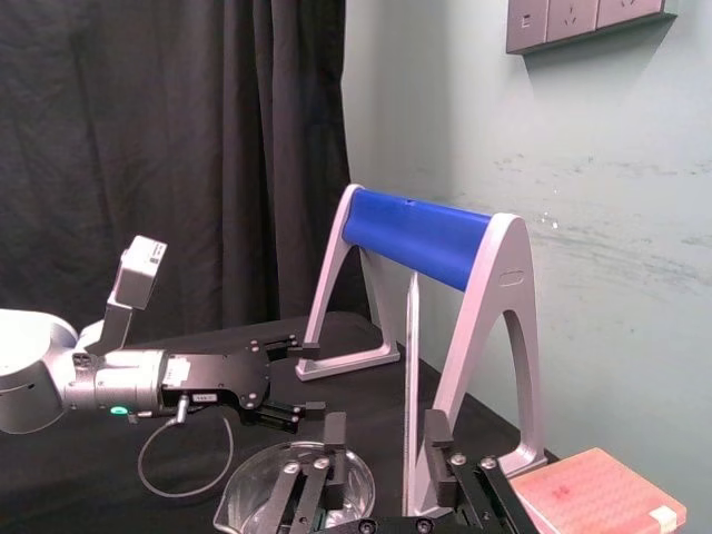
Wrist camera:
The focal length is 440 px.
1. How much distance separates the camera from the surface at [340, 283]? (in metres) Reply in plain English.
I'd say 1.236 m.
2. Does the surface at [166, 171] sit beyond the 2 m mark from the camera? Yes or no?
No.
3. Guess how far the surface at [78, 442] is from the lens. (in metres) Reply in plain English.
About 0.499 m.
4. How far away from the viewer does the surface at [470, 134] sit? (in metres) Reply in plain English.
Around 0.921 m.
